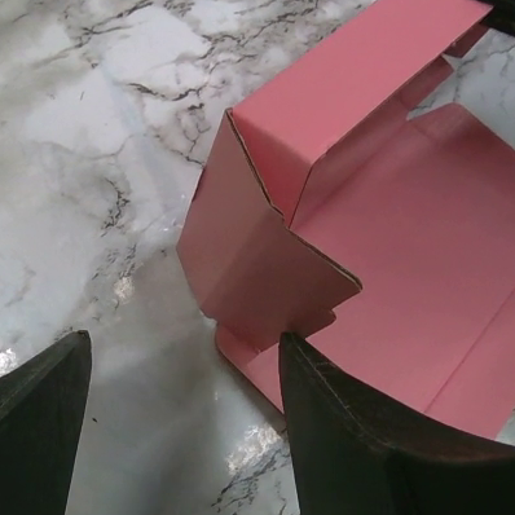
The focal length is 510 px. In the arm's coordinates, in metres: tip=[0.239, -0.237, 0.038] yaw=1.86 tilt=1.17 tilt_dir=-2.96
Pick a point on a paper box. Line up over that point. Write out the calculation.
Paper box: pixel (352, 224)
Spot straight below the gripper: (167, 356)
Gap right in the picture ≈ 0.072 m
Gap up in the picture ≈ 0.054 m
Picture right, in the arm's axes = (cos(yaw), sin(yaw)) = (cos(1.86), sin(1.86)) = (-0.285, 0.958)
Picture up, in the arm's axes = (-sin(yaw), cos(yaw)) = (-0.958, -0.285)
Move = gap right × picture right + gap up × picture up = 0.072 × (-0.285, 0.958) + 0.054 × (-0.958, -0.285) = (-0.072, 0.054) m
New position = tip + move = (0.239, -0.237) + (-0.072, 0.054) = (0.167, -0.183) m
Distance to move = √((-0.072)² + 0.054²) = 0.090 m
Lined up before moving (within 0.02 m)? 0.090 ≥ 0.02, so no
